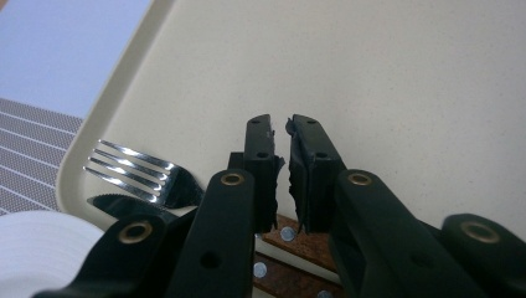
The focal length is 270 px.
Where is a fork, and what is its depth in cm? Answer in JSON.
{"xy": [174, 191], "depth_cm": 14.2}
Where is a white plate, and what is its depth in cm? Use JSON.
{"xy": [49, 239], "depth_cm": 12.0}
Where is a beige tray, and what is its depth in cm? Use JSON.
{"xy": [402, 71], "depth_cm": 13.4}
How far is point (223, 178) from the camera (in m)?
0.08
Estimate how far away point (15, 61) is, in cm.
24.1
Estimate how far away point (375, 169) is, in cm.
12.2
